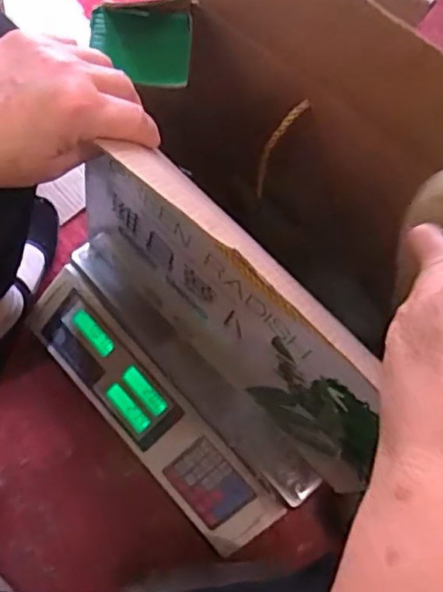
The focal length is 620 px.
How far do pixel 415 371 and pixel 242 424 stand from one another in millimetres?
414

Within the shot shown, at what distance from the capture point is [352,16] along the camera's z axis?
0.360 meters

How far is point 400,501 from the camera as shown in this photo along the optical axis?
7.97 inches

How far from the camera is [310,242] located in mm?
567

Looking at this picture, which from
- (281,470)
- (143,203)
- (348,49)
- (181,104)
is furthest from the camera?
(281,470)

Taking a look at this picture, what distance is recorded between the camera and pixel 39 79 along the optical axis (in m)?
0.287

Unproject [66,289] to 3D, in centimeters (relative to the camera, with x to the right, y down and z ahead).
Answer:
(-17.3, -0.8, 66.7)

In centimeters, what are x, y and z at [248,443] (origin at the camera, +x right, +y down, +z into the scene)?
(2.2, 14.0, 61.2)

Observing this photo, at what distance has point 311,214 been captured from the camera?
542mm

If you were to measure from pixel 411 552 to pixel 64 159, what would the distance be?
0.765ft

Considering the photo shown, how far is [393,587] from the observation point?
0.626ft

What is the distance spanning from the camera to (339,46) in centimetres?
39.0

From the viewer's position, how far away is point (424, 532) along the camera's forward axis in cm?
19.5

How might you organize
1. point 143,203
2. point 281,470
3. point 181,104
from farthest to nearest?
point 281,470, point 181,104, point 143,203

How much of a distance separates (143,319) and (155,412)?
3.94 inches

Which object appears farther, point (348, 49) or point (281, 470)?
point (281, 470)

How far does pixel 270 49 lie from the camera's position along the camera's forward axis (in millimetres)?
440

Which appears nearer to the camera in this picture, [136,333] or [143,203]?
[143,203]

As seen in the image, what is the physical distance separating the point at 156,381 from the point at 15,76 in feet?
1.352

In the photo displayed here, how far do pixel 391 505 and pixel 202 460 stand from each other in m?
0.456

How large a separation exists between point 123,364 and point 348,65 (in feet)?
1.272

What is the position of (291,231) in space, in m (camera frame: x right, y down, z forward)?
(0.061, -0.060, 0.578)
